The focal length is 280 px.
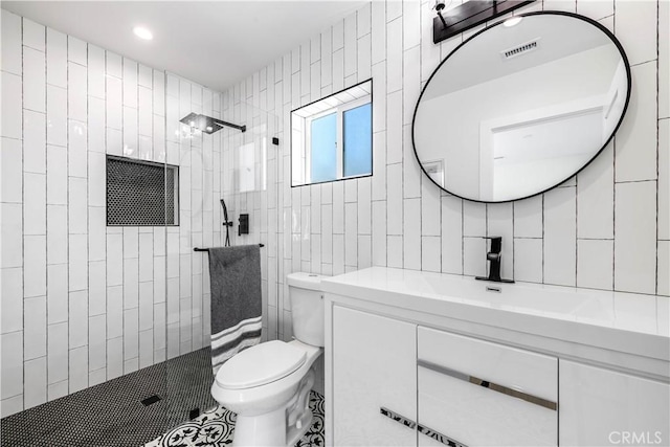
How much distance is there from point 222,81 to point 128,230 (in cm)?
143

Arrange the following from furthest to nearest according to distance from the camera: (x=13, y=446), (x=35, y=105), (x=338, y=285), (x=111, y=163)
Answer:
(x=111, y=163) → (x=35, y=105) → (x=13, y=446) → (x=338, y=285)

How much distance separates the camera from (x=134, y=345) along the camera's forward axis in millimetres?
2125

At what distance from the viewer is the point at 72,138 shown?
1.89m

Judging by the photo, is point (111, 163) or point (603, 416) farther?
point (111, 163)

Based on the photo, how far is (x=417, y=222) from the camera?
4.77 ft

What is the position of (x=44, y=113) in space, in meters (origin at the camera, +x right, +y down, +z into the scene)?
(-1.83, -0.69, 1.78)

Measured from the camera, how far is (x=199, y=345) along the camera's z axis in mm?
1706

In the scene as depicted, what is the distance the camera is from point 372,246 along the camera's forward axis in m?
1.62

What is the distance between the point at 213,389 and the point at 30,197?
5.44ft

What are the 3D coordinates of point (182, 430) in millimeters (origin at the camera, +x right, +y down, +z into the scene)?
(-823, 1120, 1528)

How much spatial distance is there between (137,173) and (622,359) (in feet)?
9.00

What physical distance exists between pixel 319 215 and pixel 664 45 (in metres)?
1.59

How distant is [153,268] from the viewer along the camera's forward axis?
223cm

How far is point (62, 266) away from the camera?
1.84 m

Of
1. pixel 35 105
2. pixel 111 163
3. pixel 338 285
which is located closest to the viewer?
pixel 338 285

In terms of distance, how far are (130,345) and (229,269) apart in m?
1.21

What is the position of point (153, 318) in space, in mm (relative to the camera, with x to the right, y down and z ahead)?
(-1428, 749, 2225)

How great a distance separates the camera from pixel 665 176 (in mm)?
919

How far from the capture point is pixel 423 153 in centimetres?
141

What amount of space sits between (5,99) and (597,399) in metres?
2.98

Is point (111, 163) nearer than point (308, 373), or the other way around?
point (308, 373)
